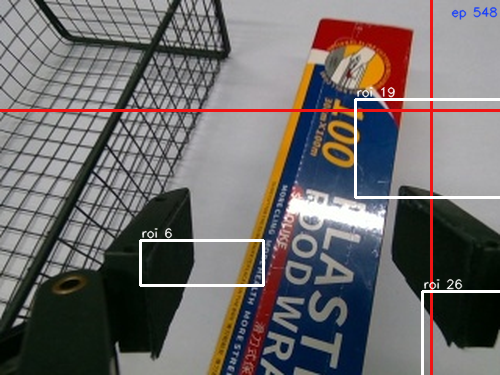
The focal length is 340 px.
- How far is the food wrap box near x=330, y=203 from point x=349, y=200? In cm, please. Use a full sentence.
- The distance from the food wrap box near x=330, y=203 to point x=349, y=200 is 0.8 centimetres.
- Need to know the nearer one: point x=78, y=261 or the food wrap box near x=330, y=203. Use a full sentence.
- Of point x=78, y=261 and the food wrap box near x=330, y=203, nearest the camera position is the food wrap box near x=330, y=203.
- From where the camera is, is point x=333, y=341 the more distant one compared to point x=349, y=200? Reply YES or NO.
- NO
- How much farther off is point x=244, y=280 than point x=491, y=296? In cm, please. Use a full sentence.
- Taking point x=491, y=296 as the reference, point x=244, y=280 is farther away by 6.6 centimetres.
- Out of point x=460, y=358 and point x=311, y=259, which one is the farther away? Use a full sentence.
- Of point x=460, y=358 and point x=311, y=259, the more remote from the camera is point x=460, y=358.
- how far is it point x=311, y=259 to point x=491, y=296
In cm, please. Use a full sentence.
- A string stretched from point x=311, y=259 to point x=491, y=296 would measure 7.0 centimetres.
